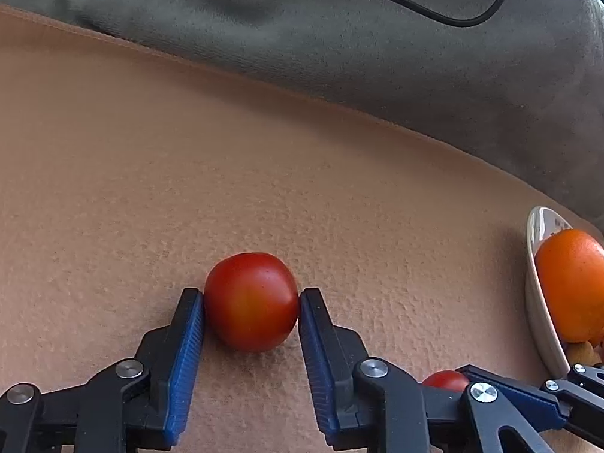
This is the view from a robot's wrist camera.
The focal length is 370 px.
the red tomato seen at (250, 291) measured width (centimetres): 3
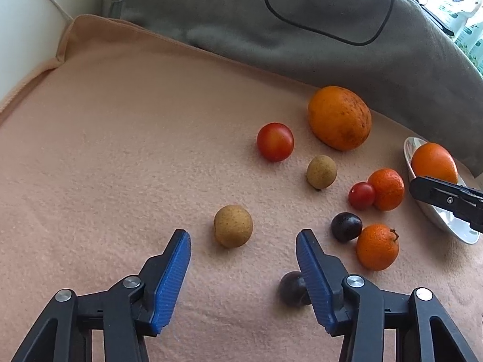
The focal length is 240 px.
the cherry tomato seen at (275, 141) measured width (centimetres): 3
